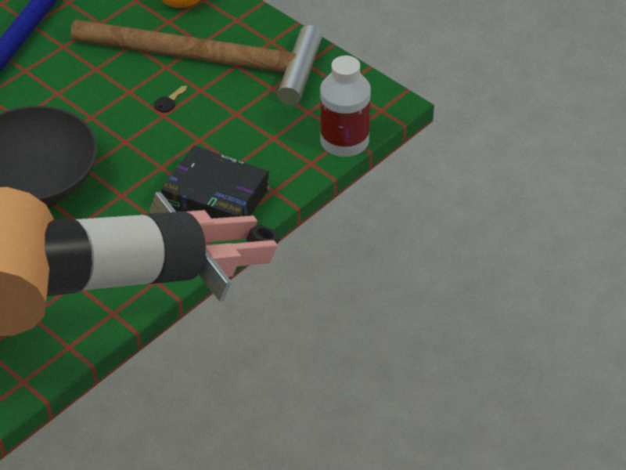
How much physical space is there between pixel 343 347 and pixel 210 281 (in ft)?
4.385

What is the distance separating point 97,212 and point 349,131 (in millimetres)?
283

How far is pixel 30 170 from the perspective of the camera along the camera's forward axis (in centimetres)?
164.9

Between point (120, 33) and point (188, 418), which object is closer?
point (120, 33)

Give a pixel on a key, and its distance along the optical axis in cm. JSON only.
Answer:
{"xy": [168, 101], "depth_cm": 172.3}

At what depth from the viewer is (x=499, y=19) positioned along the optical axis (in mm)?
3275

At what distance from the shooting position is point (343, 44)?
322.1cm

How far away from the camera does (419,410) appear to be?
2.586 m

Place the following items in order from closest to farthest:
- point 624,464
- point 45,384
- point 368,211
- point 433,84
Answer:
point 45,384
point 624,464
point 368,211
point 433,84

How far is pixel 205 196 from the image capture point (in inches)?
62.54

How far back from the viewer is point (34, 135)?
5.483 ft

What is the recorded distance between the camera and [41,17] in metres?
1.807

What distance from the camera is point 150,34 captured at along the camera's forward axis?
176.8 cm

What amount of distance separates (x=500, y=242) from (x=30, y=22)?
1.281 m

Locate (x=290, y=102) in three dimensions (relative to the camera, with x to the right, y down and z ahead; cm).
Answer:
(-2.5, -15.0, 171.9)

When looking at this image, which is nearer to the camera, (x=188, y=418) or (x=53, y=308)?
(x=53, y=308)

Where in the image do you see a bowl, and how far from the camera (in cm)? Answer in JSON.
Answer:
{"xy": [45, 152], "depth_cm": 166.7}

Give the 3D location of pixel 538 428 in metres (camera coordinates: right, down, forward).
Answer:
(0.380, 0.326, 2.559)

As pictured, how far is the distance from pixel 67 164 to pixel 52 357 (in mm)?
261
